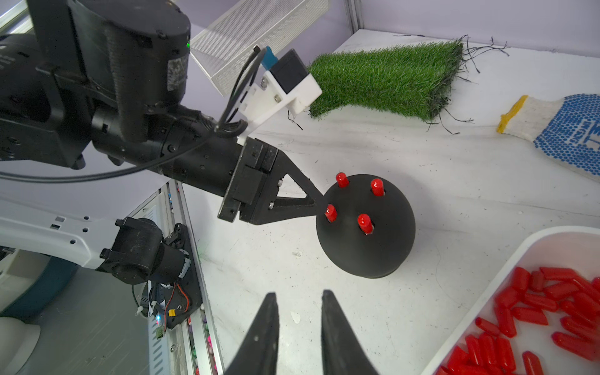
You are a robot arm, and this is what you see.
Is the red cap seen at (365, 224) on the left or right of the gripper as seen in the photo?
right
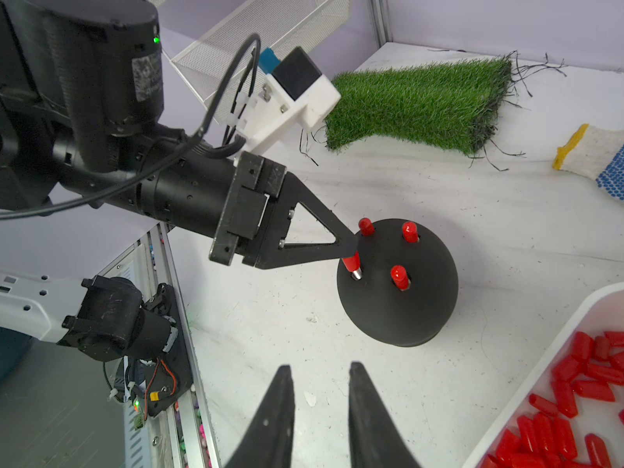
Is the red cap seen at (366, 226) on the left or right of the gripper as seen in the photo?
right
